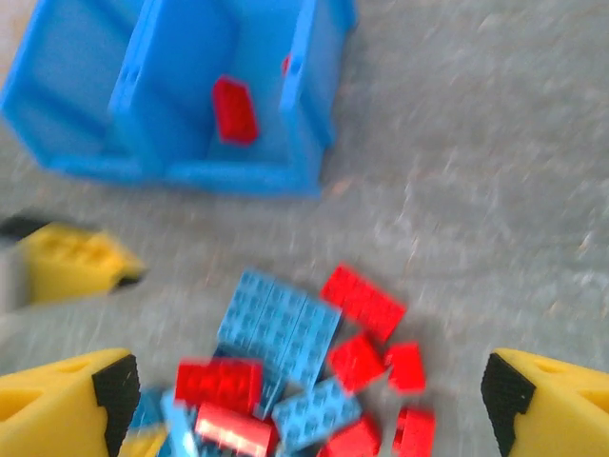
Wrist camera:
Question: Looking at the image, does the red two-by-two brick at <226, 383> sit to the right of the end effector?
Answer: no

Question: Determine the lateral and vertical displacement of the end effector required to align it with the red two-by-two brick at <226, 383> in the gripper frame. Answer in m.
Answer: To line the gripper up with the red two-by-two brick at <226, 383> in its own frame, it should move 0.062 meters to the left and 0.158 meters down.

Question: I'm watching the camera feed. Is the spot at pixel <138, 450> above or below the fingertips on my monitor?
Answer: The spot at pixel <138, 450> appears below the fingertips in the shot.

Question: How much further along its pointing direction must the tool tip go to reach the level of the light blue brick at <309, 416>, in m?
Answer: The forward offset of the light blue brick at <309, 416> from the gripper's fingertips along the gripper's axis is 0.120 meters.

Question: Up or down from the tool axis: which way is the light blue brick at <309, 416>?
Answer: In the end effector's frame, pointing straight at the light blue brick at <309, 416> requires the gripper to move down.

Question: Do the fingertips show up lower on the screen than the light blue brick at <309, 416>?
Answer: No.

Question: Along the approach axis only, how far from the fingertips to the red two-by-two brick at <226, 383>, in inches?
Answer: The approach depth from the fingertips to the red two-by-two brick at <226, 383> is about 5.2 inches.

